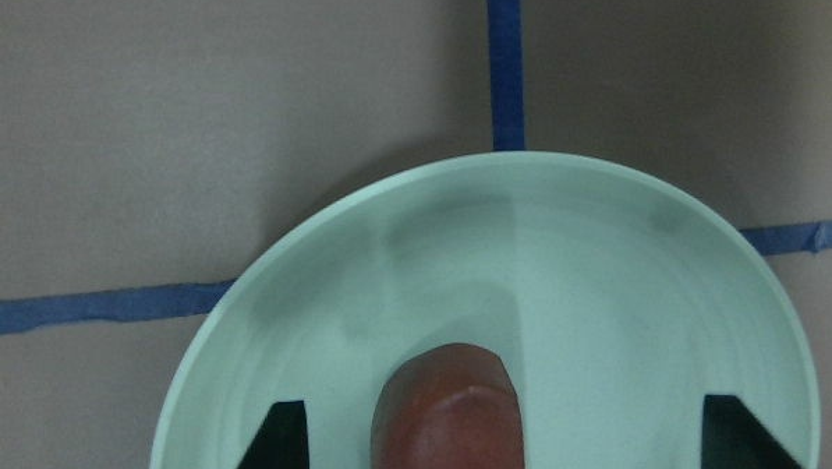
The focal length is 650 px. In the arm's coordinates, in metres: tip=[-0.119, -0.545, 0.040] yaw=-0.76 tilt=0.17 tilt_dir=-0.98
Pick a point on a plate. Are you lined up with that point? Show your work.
Plate: pixel (623, 306)
Where the gripper would land: (491, 397)
Error right in the picture ~ 0.050 m
Error up in the picture ~ 0.010 m
Picture right, in the arm's axes = (cos(yaw), sin(yaw)) = (cos(-0.76), sin(-0.76)) = (0.725, -0.689)
Picture up, in the arm's axes = (-sin(yaw), cos(yaw)) = (0.689, 0.725)
Move = error right * picture right + error up * picture up = 0.050 * (0.725, -0.689) + 0.010 * (0.689, 0.725) = (0.043, -0.027) m
Target = tip + move = (-0.119, -0.545) + (0.043, -0.027) = (-0.076, -0.572) m
Distance to move = sqrt(0.043**2 + (-0.027)**2) = 0.051 m
Lined up (within 0.02 m)? 0.051 >= 0.02, so no
